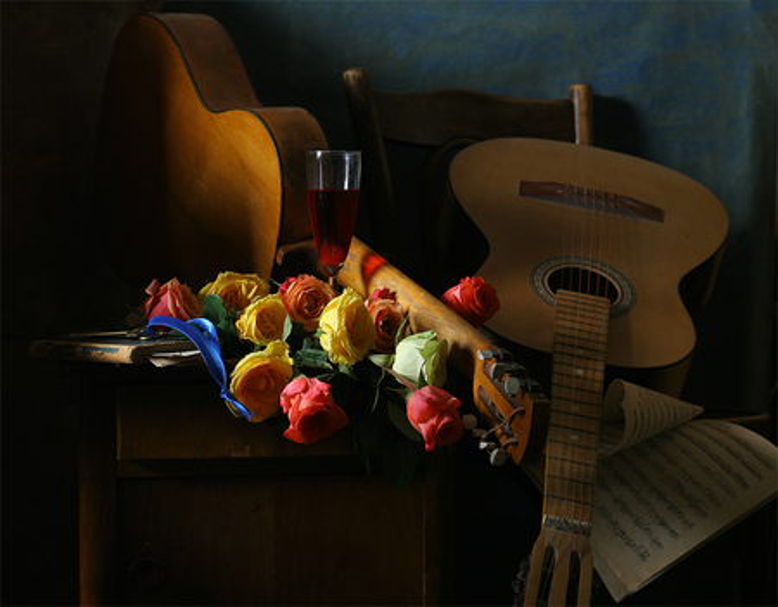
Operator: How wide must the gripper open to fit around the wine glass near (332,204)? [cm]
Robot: 6.8 cm
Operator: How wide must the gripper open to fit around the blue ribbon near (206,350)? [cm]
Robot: 2.9 cm
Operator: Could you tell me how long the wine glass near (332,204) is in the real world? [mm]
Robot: 187 mm
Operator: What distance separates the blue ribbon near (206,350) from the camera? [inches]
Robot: 59.4 in
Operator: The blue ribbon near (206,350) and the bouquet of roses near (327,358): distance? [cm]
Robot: 15.9 cm
